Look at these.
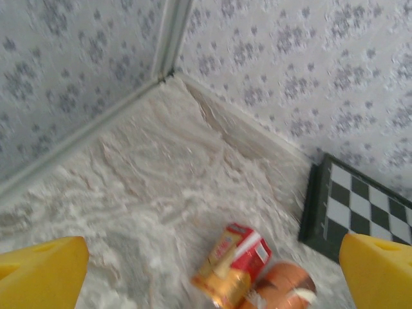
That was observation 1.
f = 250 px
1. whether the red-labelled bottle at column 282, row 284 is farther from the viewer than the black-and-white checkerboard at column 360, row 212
No
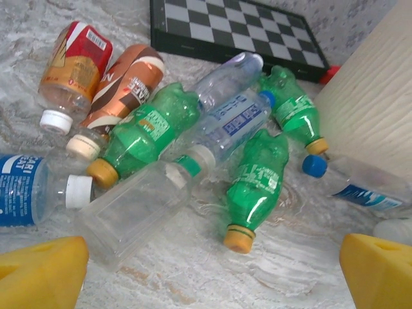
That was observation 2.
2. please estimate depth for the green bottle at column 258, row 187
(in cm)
About 27.9cm
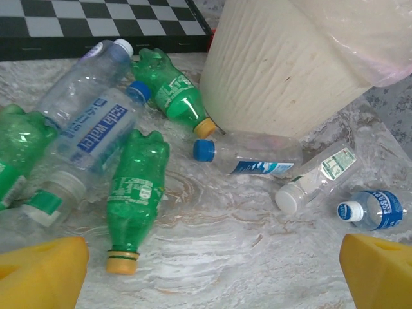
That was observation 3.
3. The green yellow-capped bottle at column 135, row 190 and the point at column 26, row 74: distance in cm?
About 25.0cm
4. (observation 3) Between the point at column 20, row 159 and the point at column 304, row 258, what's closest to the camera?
The point at column 20, row 159
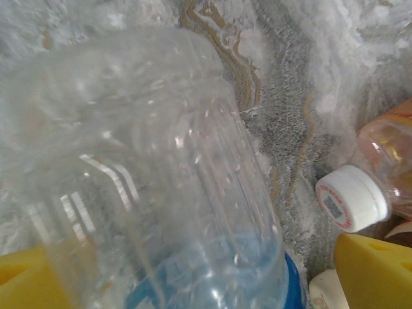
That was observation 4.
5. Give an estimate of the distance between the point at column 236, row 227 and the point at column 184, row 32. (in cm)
About 9.1cm
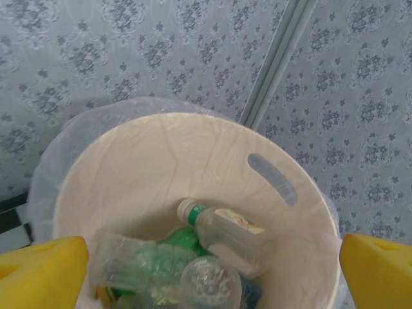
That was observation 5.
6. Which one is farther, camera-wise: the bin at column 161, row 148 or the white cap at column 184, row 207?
The white cap
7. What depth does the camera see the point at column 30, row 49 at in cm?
About 32.3cm
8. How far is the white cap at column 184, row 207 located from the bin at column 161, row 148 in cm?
About 12.0cm
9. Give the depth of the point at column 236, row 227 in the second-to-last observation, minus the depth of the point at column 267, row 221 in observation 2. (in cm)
-21.2cm
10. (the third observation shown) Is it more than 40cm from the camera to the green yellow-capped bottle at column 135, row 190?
No
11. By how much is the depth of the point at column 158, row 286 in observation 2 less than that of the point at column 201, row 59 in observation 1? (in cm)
26.9cm
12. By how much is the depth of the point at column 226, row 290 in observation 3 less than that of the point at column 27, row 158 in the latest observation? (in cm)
12.3cm
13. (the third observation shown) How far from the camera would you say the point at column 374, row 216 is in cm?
About 37.6cm
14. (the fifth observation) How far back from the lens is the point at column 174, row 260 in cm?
About 31.9cm
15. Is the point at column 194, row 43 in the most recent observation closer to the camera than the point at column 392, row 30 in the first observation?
No
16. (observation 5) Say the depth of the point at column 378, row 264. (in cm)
About 7.3cm
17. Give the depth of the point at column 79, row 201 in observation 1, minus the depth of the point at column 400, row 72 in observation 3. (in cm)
5.0cm
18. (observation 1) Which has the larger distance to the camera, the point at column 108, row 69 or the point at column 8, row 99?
The point at column 108, row 69
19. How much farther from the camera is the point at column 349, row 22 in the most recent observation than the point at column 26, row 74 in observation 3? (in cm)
13.0cm
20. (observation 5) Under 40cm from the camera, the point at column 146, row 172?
Yes
